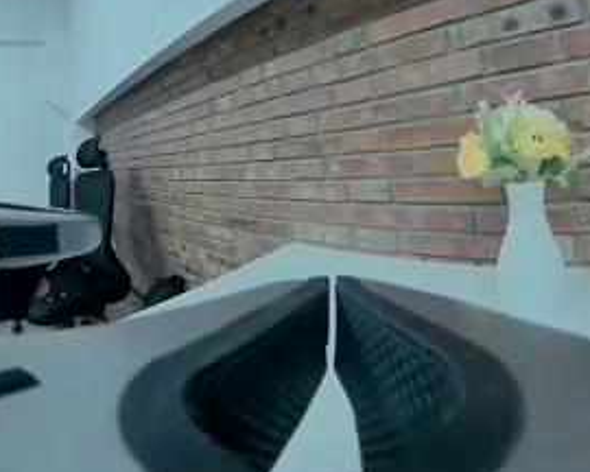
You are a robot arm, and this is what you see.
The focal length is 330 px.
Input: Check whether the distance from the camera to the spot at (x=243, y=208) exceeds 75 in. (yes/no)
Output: No
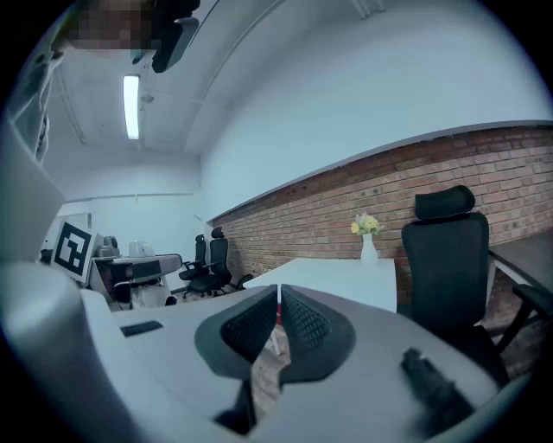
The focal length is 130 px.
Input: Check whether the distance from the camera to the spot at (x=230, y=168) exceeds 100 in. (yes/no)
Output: No
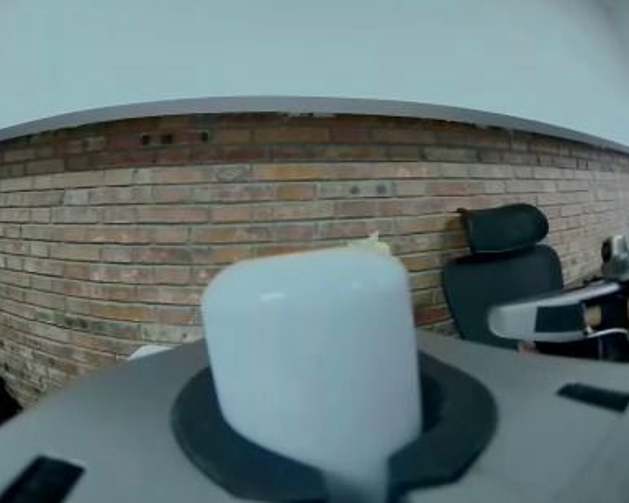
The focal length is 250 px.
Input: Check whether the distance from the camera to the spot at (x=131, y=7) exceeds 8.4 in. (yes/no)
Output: Yes
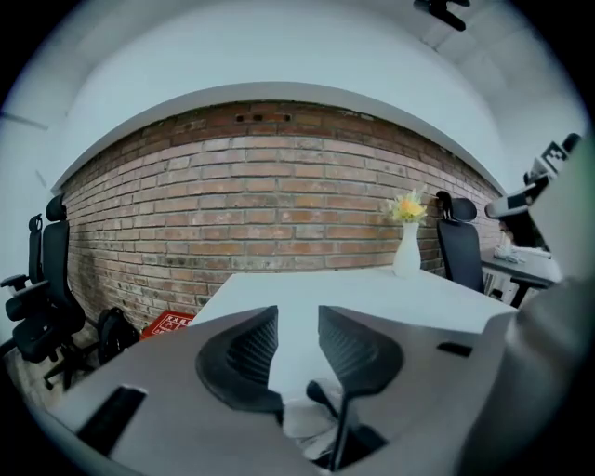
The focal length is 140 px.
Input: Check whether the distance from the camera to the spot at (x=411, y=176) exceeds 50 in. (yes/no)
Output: No
